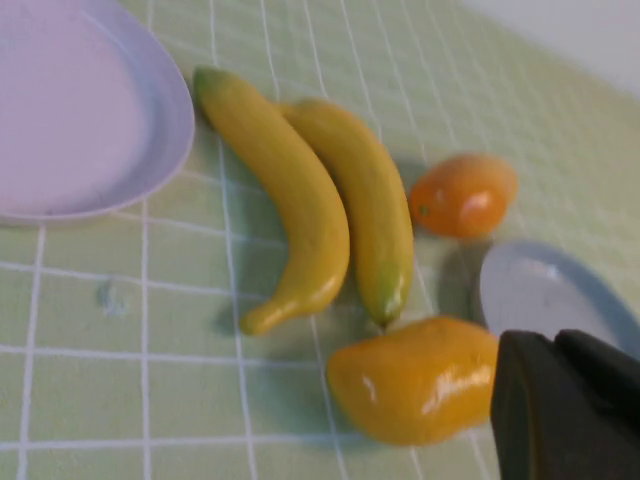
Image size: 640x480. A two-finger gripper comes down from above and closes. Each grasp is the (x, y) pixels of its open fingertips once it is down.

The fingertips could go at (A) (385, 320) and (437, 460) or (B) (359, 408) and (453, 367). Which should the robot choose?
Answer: A

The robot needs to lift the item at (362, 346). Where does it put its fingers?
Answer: [[382, 316], [454, 462]]

